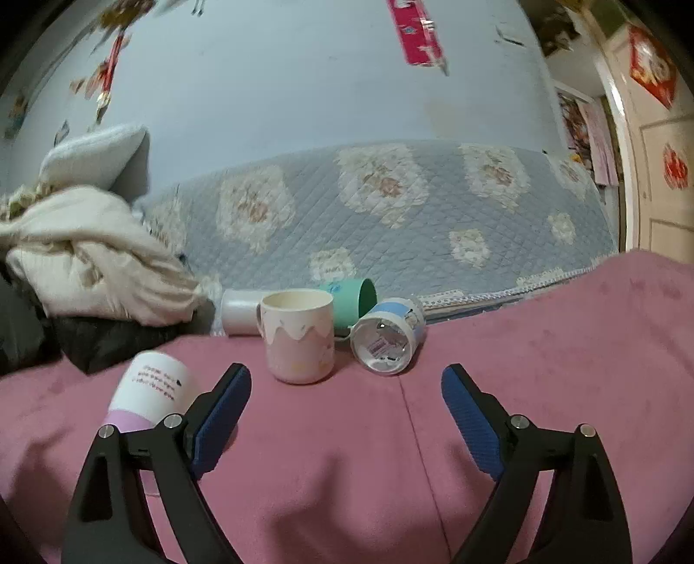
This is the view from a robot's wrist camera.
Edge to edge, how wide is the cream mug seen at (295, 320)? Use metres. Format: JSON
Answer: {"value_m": 0.077}
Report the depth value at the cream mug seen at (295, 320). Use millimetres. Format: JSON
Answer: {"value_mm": 259}
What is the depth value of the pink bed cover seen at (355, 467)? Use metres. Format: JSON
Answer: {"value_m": 0.181}
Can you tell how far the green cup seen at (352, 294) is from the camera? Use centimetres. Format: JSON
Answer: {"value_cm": 37.7}
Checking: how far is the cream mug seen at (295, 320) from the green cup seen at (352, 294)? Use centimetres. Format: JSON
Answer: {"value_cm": 13.5}
